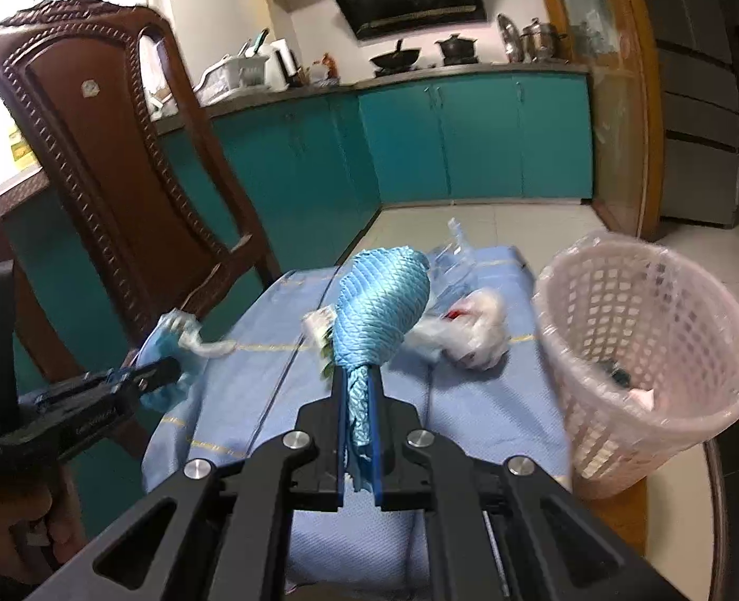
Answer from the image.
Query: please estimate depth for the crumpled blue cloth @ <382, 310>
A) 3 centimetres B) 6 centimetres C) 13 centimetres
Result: C
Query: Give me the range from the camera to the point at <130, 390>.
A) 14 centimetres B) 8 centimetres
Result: A
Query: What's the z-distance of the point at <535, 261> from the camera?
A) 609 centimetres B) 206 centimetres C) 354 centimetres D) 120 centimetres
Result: D
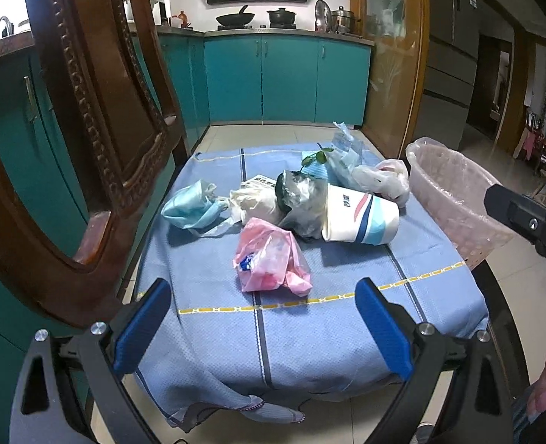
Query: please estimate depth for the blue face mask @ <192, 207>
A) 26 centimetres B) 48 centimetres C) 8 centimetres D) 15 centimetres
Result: A
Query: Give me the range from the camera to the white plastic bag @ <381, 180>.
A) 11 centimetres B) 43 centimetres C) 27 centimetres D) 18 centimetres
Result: C
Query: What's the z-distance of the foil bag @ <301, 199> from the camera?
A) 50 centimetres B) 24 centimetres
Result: B
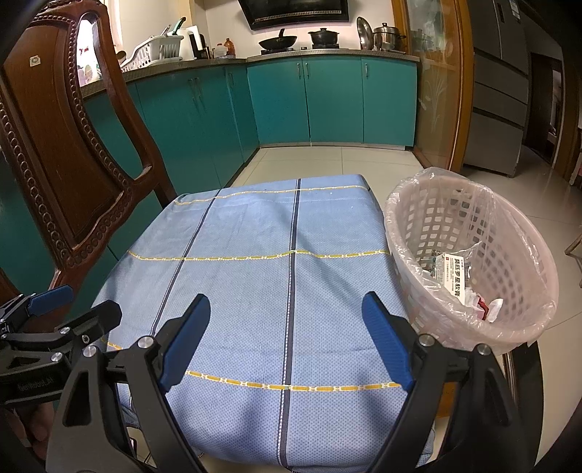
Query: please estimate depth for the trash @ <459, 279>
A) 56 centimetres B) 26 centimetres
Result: B
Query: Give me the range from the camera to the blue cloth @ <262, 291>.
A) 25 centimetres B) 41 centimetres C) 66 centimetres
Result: A
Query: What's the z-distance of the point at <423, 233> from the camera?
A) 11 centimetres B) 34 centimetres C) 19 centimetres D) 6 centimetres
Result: B
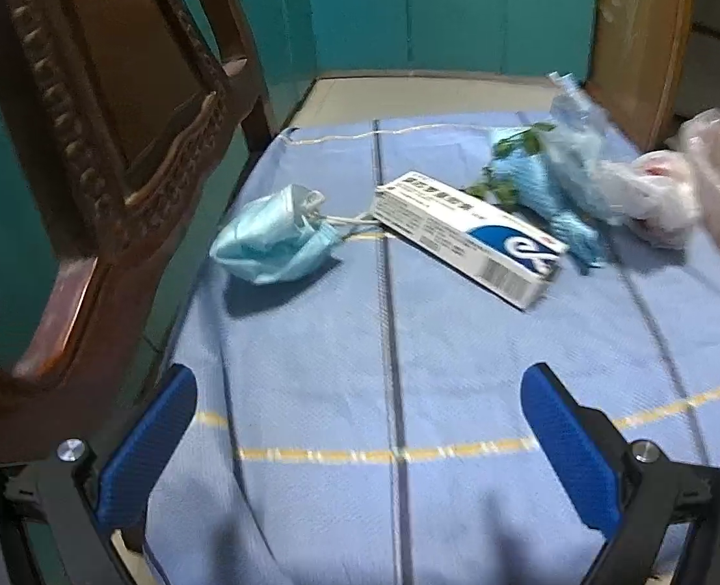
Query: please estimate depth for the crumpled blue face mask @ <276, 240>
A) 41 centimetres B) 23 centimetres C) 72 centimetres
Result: B
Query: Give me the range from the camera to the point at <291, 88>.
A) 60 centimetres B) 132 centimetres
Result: B
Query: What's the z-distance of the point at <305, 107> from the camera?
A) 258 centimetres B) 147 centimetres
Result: B
